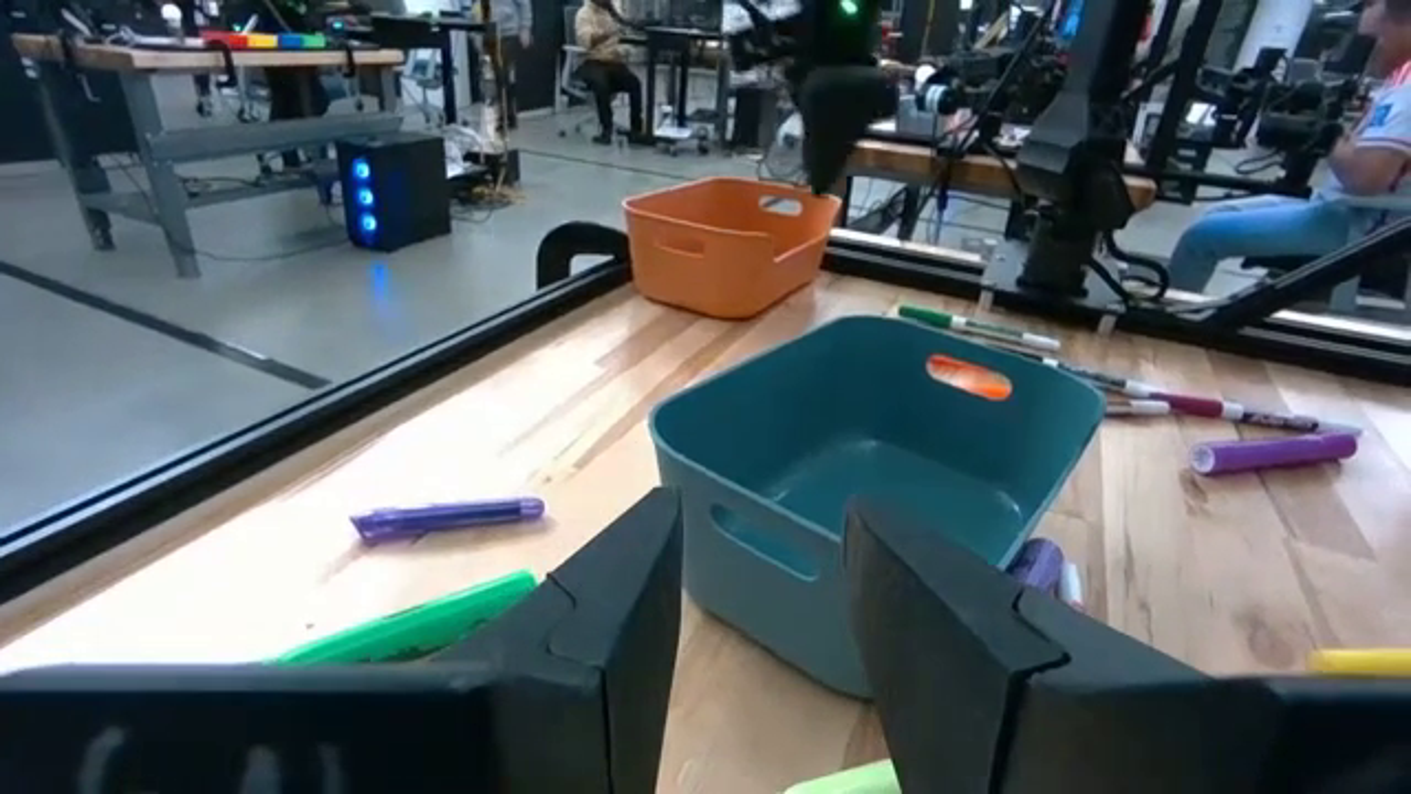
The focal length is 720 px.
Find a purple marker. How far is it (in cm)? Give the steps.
Location: (393, 521)
Endpoints: (357, 529), (542, 501)
Apparent span = √((542 − 357)² + (529 − 501)²) = 187 px
Actual span ≈ 8.5 cm
Distance from the camera = focal length × actual span ÷ apparent span = 720 × 8.5 ÷ 187 = 32.7 cm
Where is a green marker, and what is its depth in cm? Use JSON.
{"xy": [400, 638], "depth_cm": 27.0}
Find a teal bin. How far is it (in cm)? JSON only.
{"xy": [830, 422], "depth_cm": 42.3}
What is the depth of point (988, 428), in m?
0.396
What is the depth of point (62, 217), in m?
3.572
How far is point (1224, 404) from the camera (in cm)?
51.6
